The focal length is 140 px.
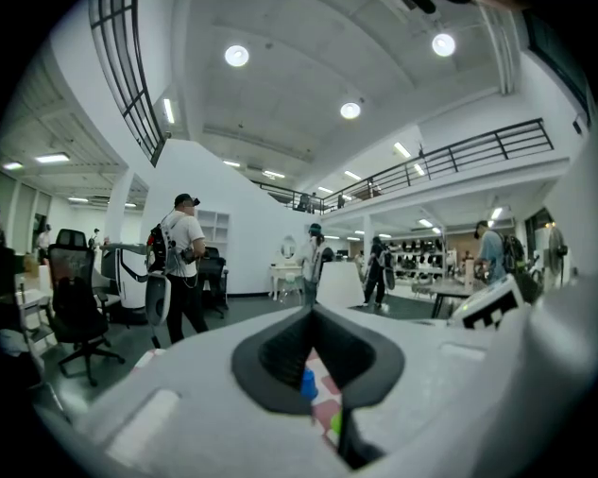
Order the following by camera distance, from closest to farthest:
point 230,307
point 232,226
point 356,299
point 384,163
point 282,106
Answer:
point 356,299
point 230,307
point 232,226
point 282,106
point 384,163

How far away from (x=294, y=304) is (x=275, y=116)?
537.4 centimetres

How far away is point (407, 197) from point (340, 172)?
12.774 ft

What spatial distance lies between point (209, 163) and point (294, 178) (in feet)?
16.61

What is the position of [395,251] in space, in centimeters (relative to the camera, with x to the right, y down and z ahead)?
(244.1, 33.2, 317.6)

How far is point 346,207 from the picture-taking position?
431.4 centimetres

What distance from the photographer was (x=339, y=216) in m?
4.68

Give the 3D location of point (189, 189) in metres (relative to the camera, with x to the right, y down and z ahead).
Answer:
(-2.168, -0.967, 2.355)

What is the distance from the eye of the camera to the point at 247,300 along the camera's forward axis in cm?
266.2

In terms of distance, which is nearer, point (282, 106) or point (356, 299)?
point (356, 299)

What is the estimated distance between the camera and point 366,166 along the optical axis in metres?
5.29

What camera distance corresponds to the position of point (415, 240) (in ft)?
9.47

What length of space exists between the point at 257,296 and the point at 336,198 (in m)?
4.69

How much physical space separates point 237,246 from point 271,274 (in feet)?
3.08

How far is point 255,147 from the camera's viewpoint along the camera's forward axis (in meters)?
5.02

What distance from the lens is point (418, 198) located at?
8.118ft

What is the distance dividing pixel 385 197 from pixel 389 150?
268.2 cm

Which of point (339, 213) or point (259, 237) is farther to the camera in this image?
point (339, 213)

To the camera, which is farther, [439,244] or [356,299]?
[439,244]

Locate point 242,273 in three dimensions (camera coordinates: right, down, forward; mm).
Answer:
(-1174, 714, 2815)

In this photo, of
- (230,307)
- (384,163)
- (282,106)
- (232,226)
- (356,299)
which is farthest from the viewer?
(384,163)

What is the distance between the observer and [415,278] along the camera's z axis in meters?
2.85

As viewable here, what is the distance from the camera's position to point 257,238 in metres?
3.05
